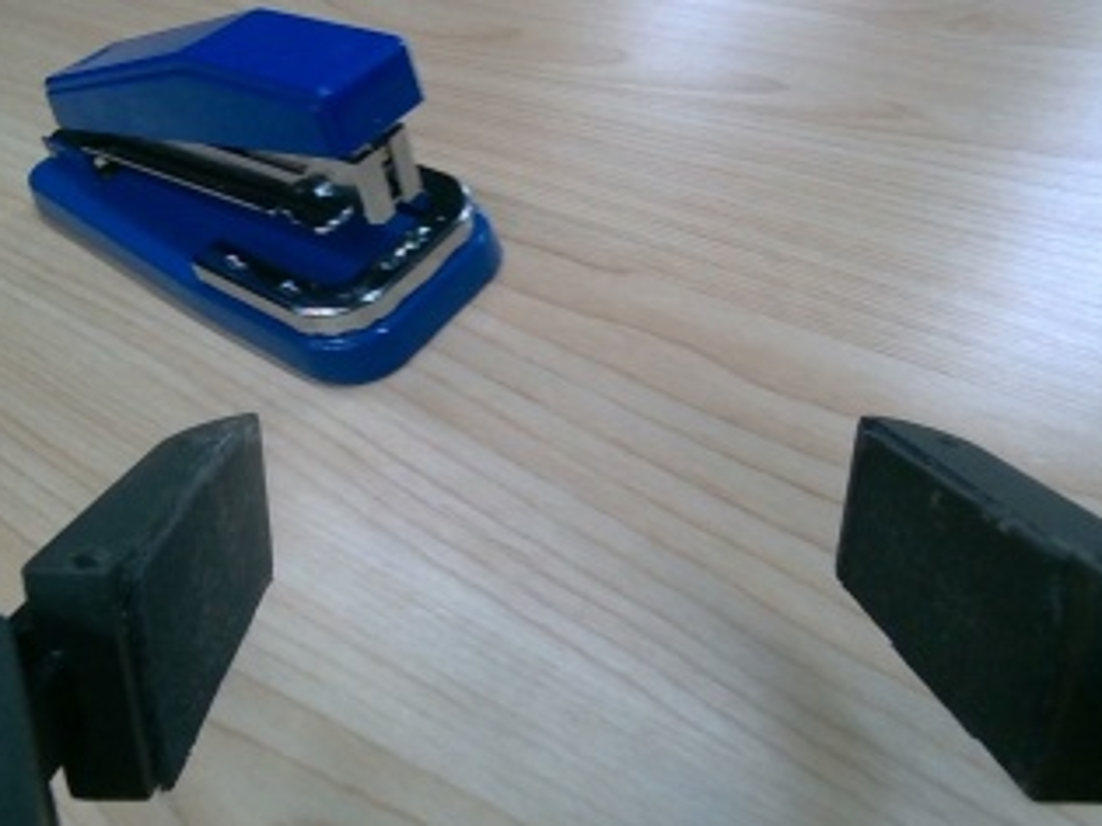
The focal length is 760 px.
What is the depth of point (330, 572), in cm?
13.2
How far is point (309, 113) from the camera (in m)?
0.128
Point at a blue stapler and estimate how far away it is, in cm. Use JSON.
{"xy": [232, 169], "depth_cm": 16.8}
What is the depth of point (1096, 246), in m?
0.165
